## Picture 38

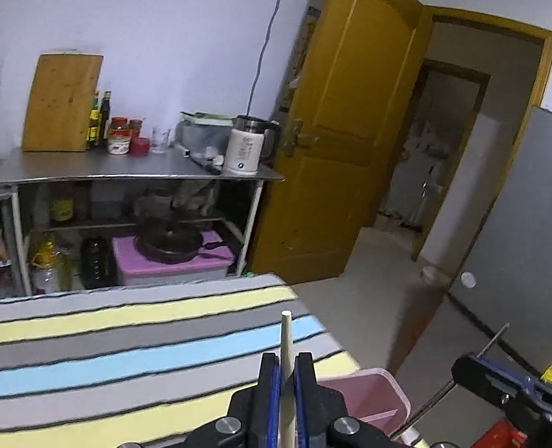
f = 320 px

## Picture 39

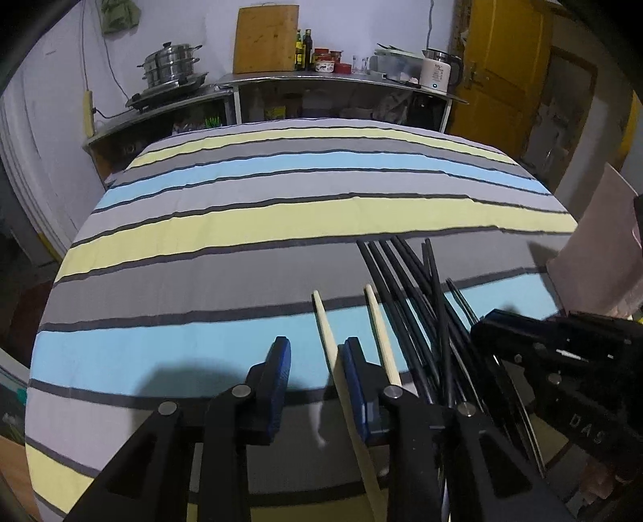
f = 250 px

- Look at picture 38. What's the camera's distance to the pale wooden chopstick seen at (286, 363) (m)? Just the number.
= 0.11
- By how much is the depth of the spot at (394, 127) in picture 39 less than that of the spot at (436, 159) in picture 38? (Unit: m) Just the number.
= 3.35
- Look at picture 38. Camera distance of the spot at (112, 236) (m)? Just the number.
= 1.44
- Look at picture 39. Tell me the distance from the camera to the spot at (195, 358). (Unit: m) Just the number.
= 0.12
